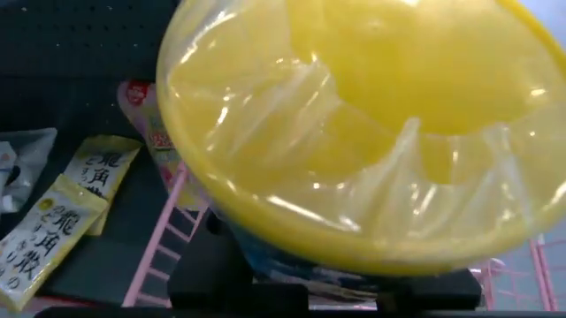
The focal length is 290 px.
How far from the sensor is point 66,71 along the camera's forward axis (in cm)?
44.6

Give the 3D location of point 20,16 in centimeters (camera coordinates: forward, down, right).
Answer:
(38.2, -19.1, -34.3)

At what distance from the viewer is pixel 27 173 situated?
553 mm

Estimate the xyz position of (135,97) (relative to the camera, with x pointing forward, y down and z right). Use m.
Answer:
(0.394, -0.086, -0.199)

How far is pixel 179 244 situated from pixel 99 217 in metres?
0.156

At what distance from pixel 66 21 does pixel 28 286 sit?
1.264 feet

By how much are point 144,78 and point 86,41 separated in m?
0.085

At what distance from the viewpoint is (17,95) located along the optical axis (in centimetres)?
52.4

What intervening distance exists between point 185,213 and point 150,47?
259 mm

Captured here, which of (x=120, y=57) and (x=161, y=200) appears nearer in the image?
(x=120, y=57)

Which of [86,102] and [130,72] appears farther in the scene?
[86,102]

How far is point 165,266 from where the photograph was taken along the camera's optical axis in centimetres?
44.6

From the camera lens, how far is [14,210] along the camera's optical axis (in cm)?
51.6

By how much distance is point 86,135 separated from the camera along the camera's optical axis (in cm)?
59.6

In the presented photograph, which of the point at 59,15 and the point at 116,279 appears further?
the point at 116,279

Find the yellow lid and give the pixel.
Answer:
(372,124)

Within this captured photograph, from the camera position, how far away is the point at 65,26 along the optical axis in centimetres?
38.1

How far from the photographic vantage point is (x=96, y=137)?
58.4 centimetres
